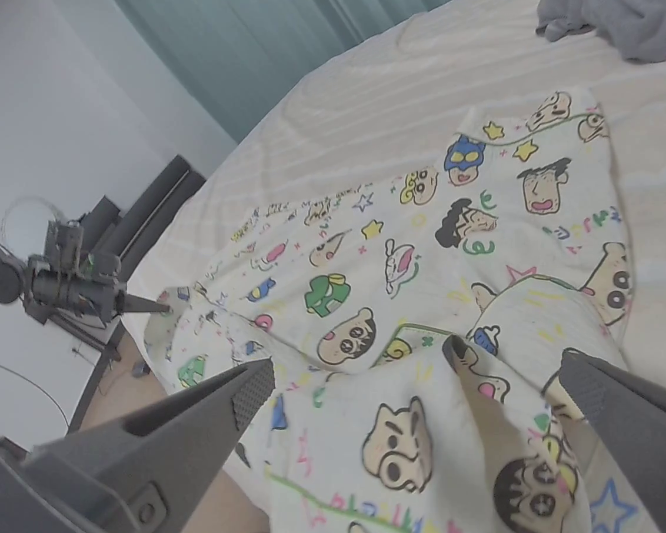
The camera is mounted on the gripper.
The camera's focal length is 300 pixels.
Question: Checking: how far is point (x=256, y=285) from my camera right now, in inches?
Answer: Looks like 15 in.

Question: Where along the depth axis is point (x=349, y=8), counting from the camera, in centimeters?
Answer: Its depth is about 124 cm.

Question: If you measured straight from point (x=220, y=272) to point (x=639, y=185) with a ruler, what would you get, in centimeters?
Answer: About 52 cm, straight-line.

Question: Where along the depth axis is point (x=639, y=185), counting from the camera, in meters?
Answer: Approximately 0.13 m.

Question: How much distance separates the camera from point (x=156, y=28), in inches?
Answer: Somewhere near 70 in.

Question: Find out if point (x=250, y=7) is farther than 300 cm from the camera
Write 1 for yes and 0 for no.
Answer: 0

